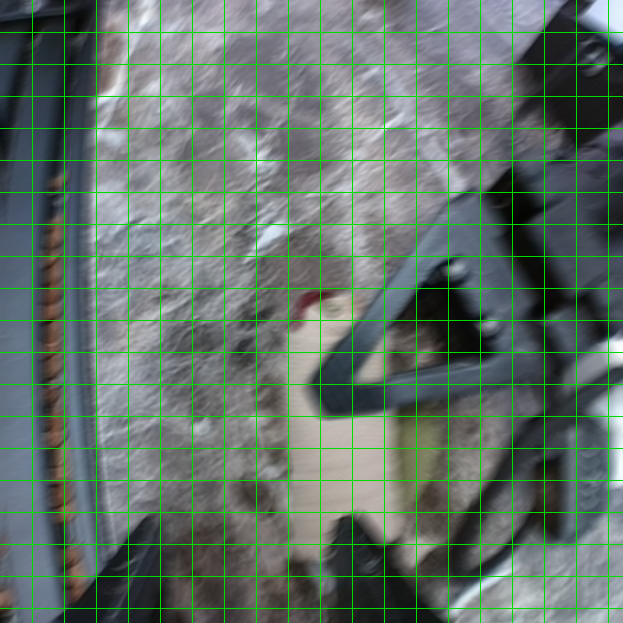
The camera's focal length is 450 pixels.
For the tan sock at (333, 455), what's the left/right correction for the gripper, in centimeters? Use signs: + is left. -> -2.8
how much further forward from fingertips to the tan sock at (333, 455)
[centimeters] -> 4.8
